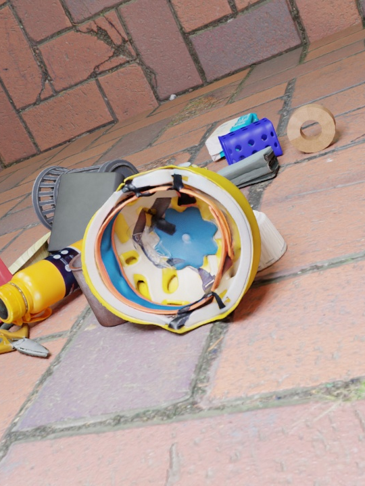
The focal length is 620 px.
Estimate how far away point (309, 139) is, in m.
1.237
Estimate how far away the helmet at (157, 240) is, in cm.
82.8
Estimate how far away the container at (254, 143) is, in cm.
136.3
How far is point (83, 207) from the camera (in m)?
1.212
